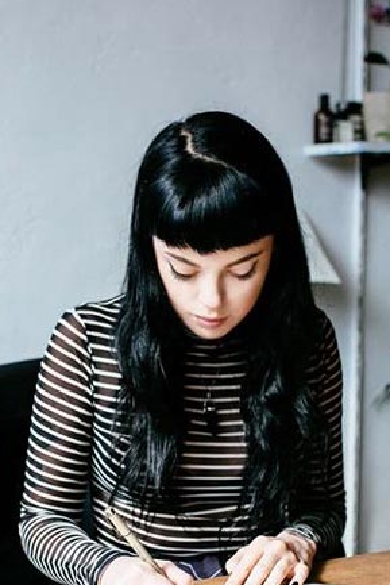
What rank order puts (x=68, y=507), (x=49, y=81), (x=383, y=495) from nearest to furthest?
(x=68, y=507)
(x=49, y=81)
(x=383, y=495)

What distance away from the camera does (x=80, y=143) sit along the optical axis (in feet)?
8.37

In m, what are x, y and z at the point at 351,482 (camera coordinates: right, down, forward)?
(0.44, 0.54, 3.00)

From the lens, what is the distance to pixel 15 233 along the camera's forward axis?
248cm

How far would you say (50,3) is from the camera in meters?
2.49

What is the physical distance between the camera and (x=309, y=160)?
2.86m

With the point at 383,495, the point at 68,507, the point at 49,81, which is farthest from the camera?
the point at 383,495

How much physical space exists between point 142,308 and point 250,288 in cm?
17

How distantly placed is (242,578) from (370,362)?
1739 millimetres

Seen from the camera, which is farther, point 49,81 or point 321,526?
point 49,81

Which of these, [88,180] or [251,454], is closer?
[251,454]

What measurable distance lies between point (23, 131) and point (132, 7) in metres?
0.40

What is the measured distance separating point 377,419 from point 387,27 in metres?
1.06

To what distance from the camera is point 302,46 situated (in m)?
2.83

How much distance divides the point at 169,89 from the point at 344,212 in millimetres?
601

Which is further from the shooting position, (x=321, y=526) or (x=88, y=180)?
(x=88, y=180)

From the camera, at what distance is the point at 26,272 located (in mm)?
2504

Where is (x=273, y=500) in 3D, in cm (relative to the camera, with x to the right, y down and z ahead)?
(12, 31, 159)

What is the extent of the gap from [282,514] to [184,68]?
54.6 inches

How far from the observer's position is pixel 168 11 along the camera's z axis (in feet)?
8.66

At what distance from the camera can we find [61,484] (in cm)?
158

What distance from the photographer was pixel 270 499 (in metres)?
1.59

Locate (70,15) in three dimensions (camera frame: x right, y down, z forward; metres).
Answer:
(-0.28, -0.62, 2.52)
